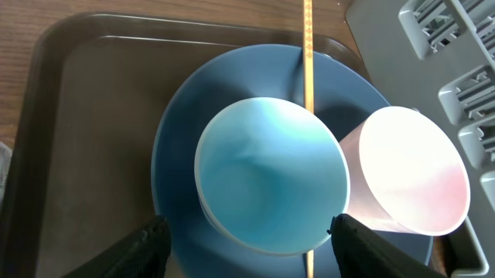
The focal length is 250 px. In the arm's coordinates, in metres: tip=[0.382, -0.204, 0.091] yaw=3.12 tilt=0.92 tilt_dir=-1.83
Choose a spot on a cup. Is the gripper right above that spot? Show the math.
Cup: pixel (411, 193)
Spot straight below the gripper: (239, 229)
Error right in the picture ≈ 0.118 m
Error up in the picture ≈ 0.027 m
Picture right, in the arm's axes = (cos(yaw), sin(yaw)) = (cos(3.12), sin(3.12)) = (-1.000, 0.022)
Picture up, in the arm's axes = (-sin(yaw), cos(yaw)) = (-0.022, -1.000)
Move = error right × picture right + error up × picture up = 0.118 × (-1.000, 0.022) + 0.027 × (-0.022, -1.000) = (-0.119, -0.024) m
New position = tip + move = (0.382, -0.204) + (-0.119, -0.024) = (0.263, -0.228) m
Length of the move = √((-0.119)² + (-0.024)²) = 0.121 m
Lined up (within 0.02 m)? 0.121 ≥ 0.02, so no
